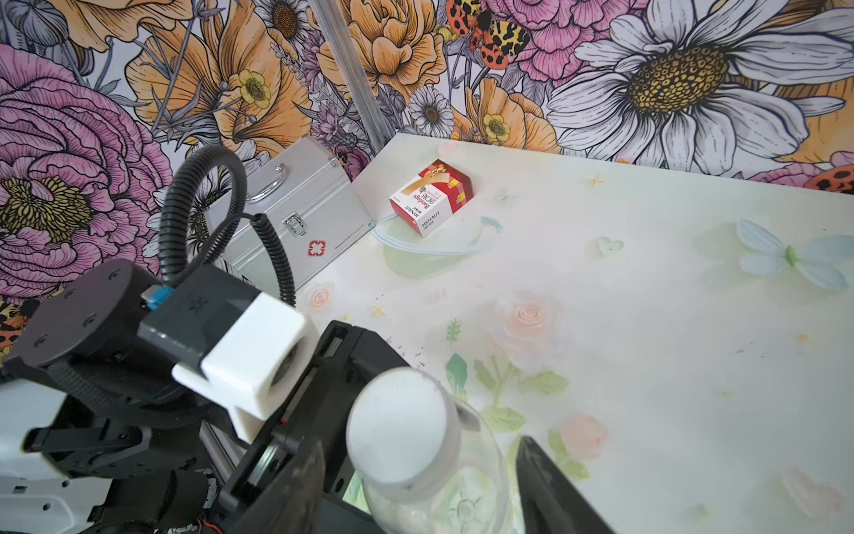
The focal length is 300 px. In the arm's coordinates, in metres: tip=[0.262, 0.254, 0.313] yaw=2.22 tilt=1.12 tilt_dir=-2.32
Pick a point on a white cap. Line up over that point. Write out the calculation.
White cap: pixel (399, 425)
Where the gripper would land: (421, 449)
Offset right in the picture ≈ -0.008 m
Offset up in the picture ≈ 0.007 m
Picture right, in the arm's axes = (cos(yaw), sin(yaw)) = (cos(2.22), sin(2.22)) = (-0.605, 0.797)
Picture up, in the arm's axes = (-sin(yaw), cos(yaw)) = (-0.797, -0.605)
Move = offset right × picture right + offset up × picture up = -0.008 × (-0.605, 0.797) + 0.007 × (-0.797, -0.605) = (-0.001, -0.011) m
Goal = tip + move = (0.262, 0.254) + (-0.001, -0.011) = (0.261, 0.243) m
Distance to move = √((-0.001)² + (-0.011)²) = 0.011 m
Lined up to begin with (within 0.02 m)? 0.011 < 0.02, so yes
